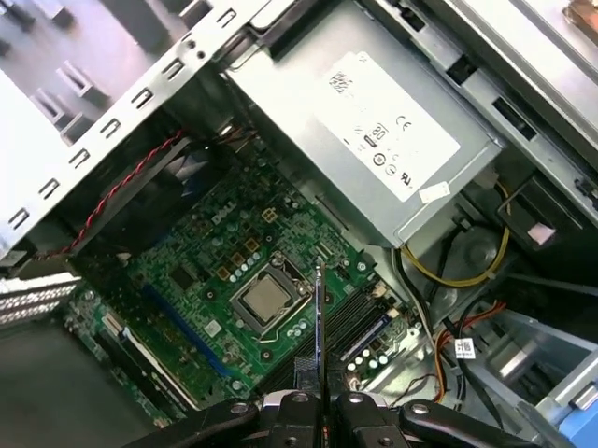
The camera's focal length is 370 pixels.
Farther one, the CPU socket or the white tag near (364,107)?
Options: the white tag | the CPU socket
the CPU socket
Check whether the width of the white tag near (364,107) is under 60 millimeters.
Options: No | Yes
Yes
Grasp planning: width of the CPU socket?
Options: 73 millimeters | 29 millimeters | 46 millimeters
46 millimeters
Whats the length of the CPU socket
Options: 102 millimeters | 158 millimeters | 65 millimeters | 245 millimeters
65 millimeters
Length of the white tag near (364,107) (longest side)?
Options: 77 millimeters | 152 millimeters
77 millimeters
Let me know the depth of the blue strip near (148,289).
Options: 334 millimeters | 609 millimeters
334 millimeters
